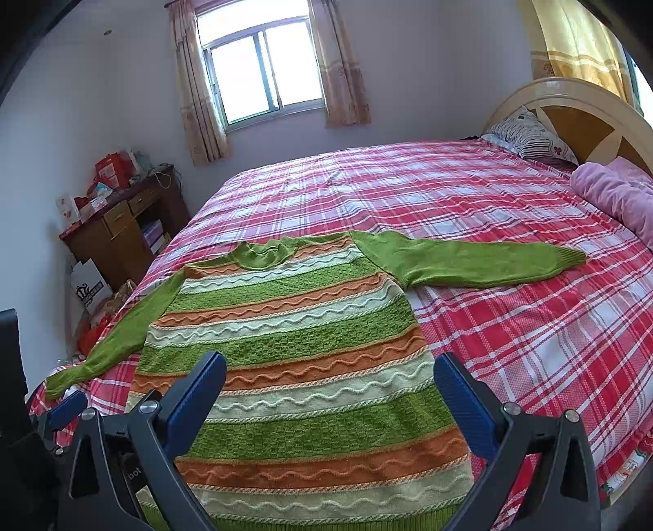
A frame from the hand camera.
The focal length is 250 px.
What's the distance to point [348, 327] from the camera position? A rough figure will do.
13 inches
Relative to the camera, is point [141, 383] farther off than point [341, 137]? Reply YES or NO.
NO
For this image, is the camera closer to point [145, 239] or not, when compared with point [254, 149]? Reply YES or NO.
YES
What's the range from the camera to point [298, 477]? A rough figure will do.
7 inches
